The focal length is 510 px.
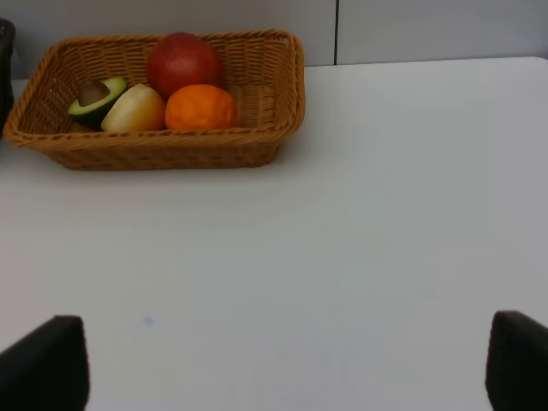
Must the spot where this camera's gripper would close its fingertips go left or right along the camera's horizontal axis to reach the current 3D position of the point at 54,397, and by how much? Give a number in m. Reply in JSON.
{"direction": "left", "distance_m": 0.048}

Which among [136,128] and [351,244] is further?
[136,128]

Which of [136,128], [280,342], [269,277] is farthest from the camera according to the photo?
[136,128]

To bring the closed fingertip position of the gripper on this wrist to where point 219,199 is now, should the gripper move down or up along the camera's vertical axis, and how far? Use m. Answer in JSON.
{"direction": "up", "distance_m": 0.040}

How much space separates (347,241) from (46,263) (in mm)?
269

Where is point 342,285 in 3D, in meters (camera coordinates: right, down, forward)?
(0.059, 0.063, 0.428)

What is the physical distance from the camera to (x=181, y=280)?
44.2 cm

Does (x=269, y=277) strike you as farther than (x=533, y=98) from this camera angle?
No

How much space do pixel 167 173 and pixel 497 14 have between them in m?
0.429

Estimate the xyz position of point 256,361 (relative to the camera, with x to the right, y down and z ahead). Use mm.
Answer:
(-12, 113, 386)

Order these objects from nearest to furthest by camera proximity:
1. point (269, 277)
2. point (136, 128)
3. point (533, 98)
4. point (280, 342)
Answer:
point (280, 342) < point (269, 277) < point (136, 128) < point (533, 98)

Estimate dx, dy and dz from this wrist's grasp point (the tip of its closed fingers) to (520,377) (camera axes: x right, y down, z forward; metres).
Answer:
(0.046, 0.004, -0.013)

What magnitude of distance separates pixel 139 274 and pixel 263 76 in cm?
29.9

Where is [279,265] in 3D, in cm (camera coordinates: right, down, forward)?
(0.6, 4.9, 44.6)

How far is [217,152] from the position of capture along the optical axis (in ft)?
1.644

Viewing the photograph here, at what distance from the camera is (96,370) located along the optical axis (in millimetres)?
389

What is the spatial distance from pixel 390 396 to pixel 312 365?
0.058m

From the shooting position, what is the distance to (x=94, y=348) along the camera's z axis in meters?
0.402

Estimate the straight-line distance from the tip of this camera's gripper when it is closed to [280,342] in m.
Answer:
0.284

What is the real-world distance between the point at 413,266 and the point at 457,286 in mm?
38

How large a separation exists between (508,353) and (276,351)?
293mm

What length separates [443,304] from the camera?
410 mm

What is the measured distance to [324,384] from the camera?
14.60 inches

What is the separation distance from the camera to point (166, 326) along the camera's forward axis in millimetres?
411

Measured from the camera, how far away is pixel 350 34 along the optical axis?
0.634 m

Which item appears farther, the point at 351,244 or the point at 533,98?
the point at 533,98

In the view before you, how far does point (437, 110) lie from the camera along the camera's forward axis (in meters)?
0.585
